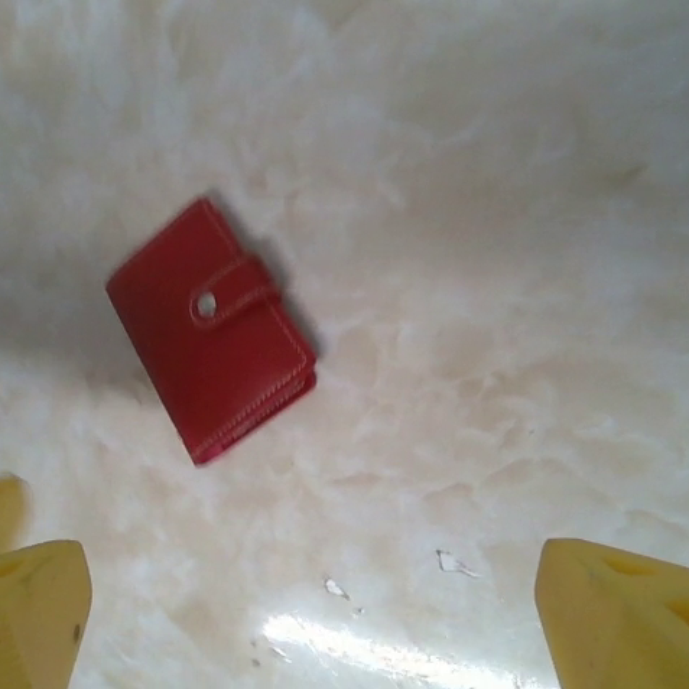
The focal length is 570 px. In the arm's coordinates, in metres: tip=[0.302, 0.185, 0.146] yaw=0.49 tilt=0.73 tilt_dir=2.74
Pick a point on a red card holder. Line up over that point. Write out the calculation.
Red card holder: pixel (220, 347)
Spot straight below the gripper: (489, 477)
Gap right in the image: about -0.111 m
Gap up in the image: about 0.053 m
Image right, in the arm's axes = (cos(yaw), sin(yaw)) = (cos(0.49), sin(0.49)) = (0.882, 0.471)
Image up, in the arm's axes = (-sin(yaw), cos(yaw)) = (-0.471, 0.882)
Move = gap right * image right + gap up * image up = -0.111 * (0.882, 0.471) + 0.053 * (-0.471, 0.882) = (-0.123, -0.006) m
New position = tip + move = (0.302, 0.185) + (-0.123, -0.006) = (0.179, 0.179) m
Distance to move = sqrt((-0.123)^2 + (-0.006)^2) = 0.123 m
Lined up before moving (within 0.02 m)? 0.123 >= 0.02, so no
